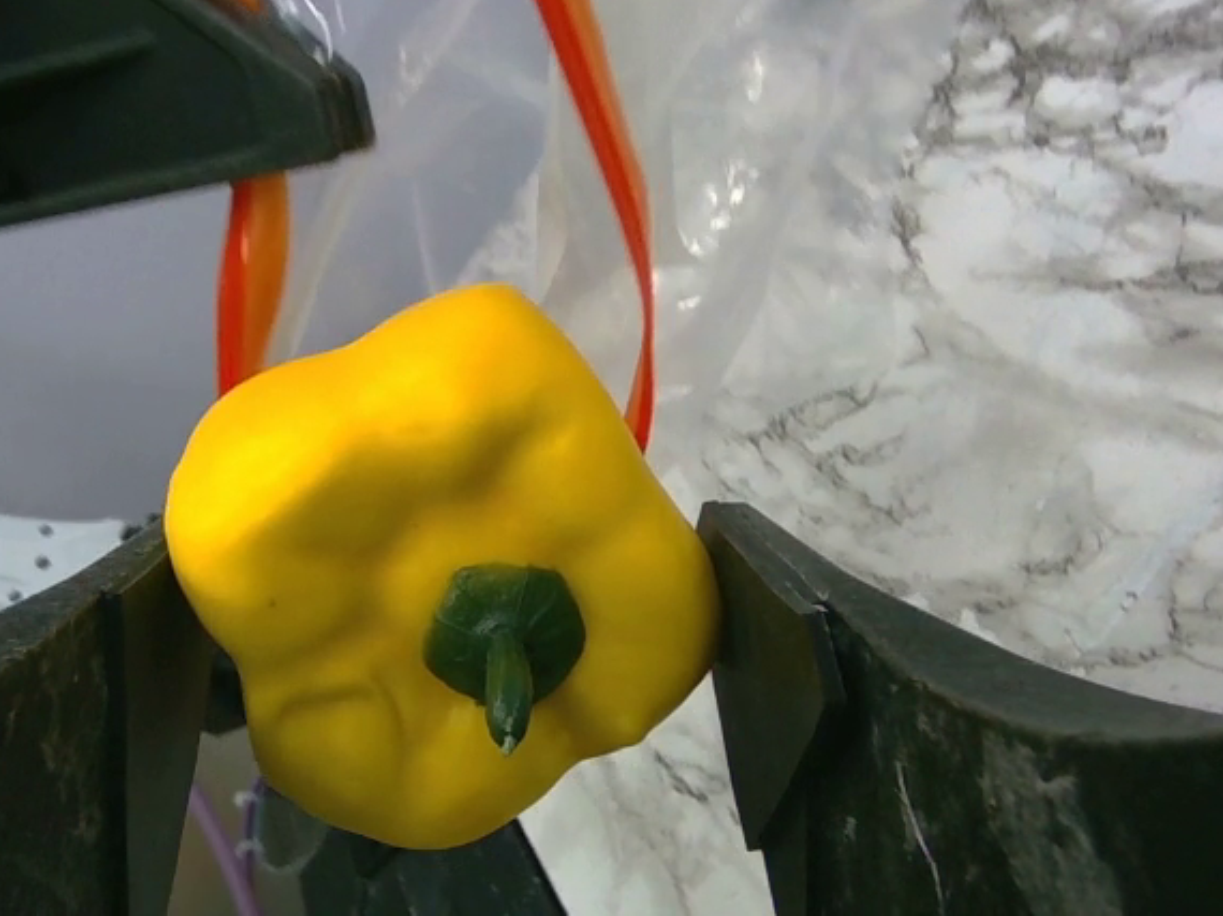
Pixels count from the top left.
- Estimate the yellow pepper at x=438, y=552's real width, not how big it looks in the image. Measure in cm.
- 5.7 cm.
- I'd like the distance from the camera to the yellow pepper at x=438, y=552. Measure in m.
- 0.113 m.
